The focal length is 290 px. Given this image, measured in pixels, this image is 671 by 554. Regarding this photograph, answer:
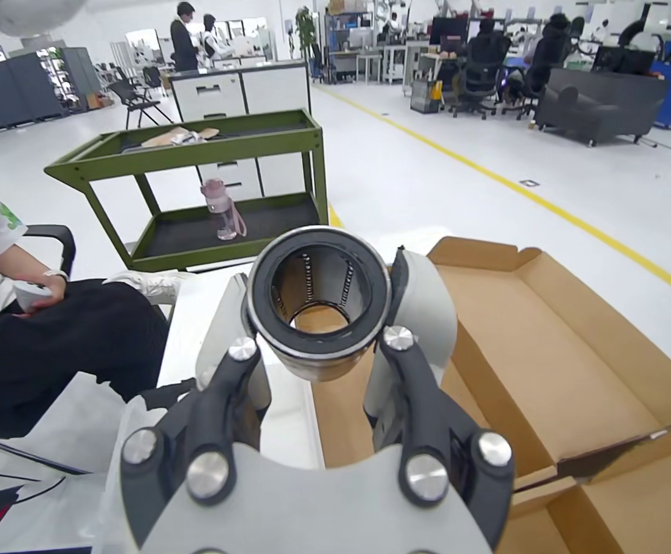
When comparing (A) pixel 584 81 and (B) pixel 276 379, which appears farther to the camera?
(A) pixel 584 81

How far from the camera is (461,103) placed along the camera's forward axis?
3.575 meters

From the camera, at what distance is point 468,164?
7.756ft

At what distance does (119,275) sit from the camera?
705mm

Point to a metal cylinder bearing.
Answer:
(318, 301)

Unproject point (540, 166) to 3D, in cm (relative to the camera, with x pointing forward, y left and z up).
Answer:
(225.1, -162.0, 88.0)

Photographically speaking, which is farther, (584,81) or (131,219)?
(584,81)

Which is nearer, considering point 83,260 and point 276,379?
point 276,379

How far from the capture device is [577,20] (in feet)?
8.839

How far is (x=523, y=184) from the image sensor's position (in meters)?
2.029

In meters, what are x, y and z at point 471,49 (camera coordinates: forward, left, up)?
(3.189, -1.552, 2.611)

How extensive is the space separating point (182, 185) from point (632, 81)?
151.12 inches

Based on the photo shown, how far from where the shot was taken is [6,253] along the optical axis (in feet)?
1.806

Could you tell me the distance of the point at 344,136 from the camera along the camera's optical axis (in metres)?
3.133

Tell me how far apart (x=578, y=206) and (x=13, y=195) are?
176.10 inches

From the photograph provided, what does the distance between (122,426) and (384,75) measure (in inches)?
244.24

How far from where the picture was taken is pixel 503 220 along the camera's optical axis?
5.577 ft

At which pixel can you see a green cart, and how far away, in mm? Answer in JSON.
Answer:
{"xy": [193, 147], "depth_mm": 709}

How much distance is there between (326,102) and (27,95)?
15.808 feet
